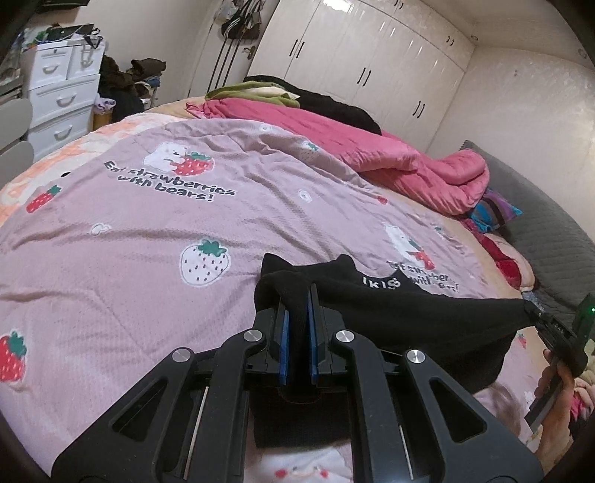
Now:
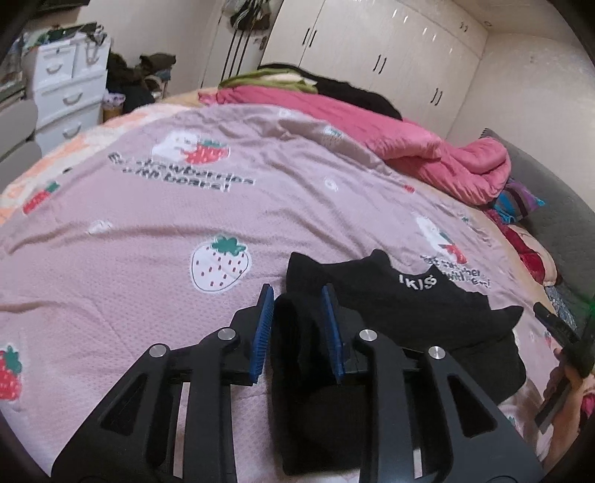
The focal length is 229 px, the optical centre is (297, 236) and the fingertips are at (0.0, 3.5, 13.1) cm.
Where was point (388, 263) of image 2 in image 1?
[353, 266]
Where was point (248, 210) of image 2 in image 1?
[229, 218]
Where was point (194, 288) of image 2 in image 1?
[182, 282]
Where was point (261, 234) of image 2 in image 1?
[240, 239]
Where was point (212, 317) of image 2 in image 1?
[198, 305]
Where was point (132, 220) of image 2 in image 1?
[129, 223]
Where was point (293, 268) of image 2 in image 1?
[266, 267]
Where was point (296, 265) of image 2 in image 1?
[269, 265]
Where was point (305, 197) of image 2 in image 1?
[279, 207]
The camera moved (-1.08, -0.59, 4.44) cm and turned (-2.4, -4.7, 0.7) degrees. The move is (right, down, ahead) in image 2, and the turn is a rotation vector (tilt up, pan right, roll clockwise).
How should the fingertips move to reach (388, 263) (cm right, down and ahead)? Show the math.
Same point in image 1: (353, 266)
Lens distortion: too large to triangulate
Estimated depth ≈ 30.1 cm
Right of the camera ≈ 12.8 cm
Down from the camera ≈ 3.8 cm
Offset = (right, down, depth) − fingertips = (12.8, 3.8, 30.1) − (0.0, 3.5, 13.1) = (12.8, 0.3, 17.0) cm
Between the fingers? no
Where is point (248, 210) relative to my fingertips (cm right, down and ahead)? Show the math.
Same point in image 1: (229, 218)
Lens distortion: small
With the camera's turn undone = (229, 218) rotated by (2.4, 4.7, -0.7) degrees = (249, 209)
Shift in x = 249 − 248 = 1 px, too small to triangulate
Estimated depth ≈ 29.9 cm
Right of the camera = (x − centre x) × depth / focal length = (248 − 297) × 29.9 / 229 = -6.4 cm
Down from the camera = (y − centre y) × depth / focal length = (210 − 236) × 29.9 / 229 = -3.4 cm
Offset = (right, down, depth) − fingertips = (-6.4, -3.4, 29.9) − (0.0, 3.5, 13.1) = (-6.4, -6.9, 16.8) cm
Between the fingers? no
